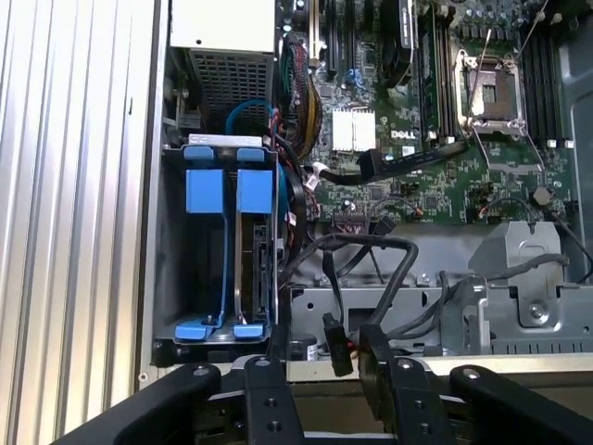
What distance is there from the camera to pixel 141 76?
0.384m

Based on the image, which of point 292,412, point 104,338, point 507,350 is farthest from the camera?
point 104,338

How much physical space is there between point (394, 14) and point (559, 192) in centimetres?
25.6

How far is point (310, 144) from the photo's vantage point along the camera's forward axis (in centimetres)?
30.4

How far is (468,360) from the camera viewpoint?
0.681 ft

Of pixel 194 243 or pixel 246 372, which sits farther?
pixel 194 243

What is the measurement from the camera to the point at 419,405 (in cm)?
9.1

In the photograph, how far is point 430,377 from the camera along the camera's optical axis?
11.0 cm

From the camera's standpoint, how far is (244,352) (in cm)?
20.7

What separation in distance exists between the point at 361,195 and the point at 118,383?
0.295 metres

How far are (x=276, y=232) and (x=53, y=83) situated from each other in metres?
0.313

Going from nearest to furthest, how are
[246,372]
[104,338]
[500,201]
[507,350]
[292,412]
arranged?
[292,412] → [246,372] → [507,350] → [104,338] → [500,201]

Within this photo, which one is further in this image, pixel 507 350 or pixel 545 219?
pixel 545 219

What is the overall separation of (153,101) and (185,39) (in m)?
0.045

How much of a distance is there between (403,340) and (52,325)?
31.6cm

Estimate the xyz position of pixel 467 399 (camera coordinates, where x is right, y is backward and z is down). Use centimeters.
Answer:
(4.8, -10.3, 4.9)

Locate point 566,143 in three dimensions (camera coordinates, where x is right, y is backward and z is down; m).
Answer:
(0.284, -0.382, -0.088)

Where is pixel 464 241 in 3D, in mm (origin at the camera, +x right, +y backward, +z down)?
(177, -385, 16)

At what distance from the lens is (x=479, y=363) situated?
0.207 metres

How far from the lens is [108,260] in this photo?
353 mm

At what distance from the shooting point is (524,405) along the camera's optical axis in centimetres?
9.2

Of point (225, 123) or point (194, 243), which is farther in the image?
point (194, 243)

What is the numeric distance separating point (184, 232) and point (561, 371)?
266mm
